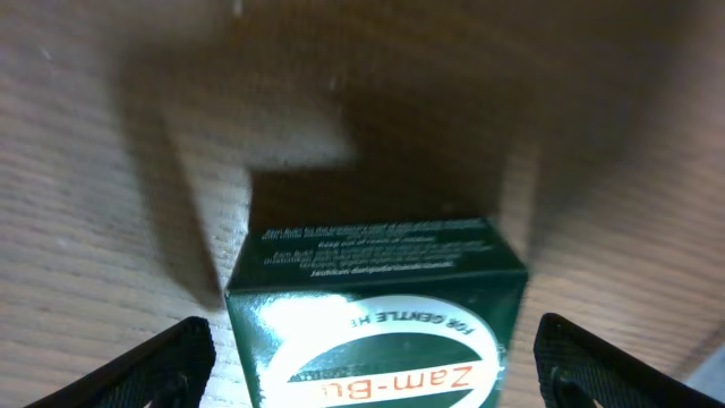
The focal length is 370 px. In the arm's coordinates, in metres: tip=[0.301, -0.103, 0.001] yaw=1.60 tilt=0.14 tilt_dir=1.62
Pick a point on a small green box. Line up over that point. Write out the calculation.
Small green box: pixel (374, 306)
Going straight down, the gripper lands at: (360, 335)
Offset right in the picture ≈ 0.001 m
Offset up in the picture ≈ 0.021 m
Picture right, in the arm's axes = (cos(yaw), sin(yaw)) = (cos(1.60), sin(1.60)) = (-0.029, 1.000)
Picture up, in the arm's axes = (-sin(yaw), cos(yaw)) = (-1.000, -0.029)
Move = offset right × picture right + offset up × picture up = 0.001 × (-0.029, 1.000) + 0.021 × (-1.000, -0.029) = (-0.021, 0.000) m
Goal = tip + move = (0.301, -0.103) + (-0.021, 0.000) = (0.280, -0.103) m
Distance to move = √((-0.021)² + 0.000²) = 0.021 m
Lined up already (within 0.02 m)? 0.021 ≥ 0.02, so no
